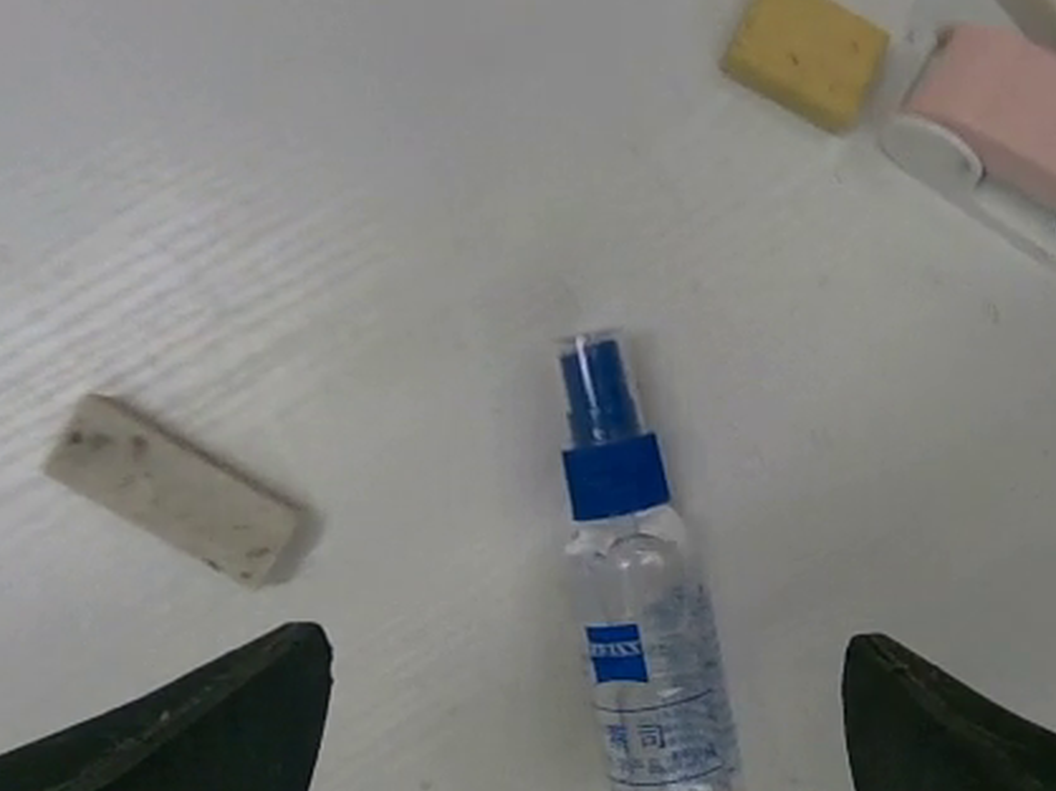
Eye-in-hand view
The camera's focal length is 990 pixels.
Estimate the actual length of the white labelled eraser located at (117, 458). [millimetres]
Answer: It's about 53 millimeters long.
Please check if the tan eraser located at (804, 51)'s width goes beyond 13 millimeters. Write 1 for yes and 0 for no.
Answer: 1
I'm curious how wide the white labelled eraser located at (117, 458) is. [millimetres]
Answer: That'd be about 22 millimeters.
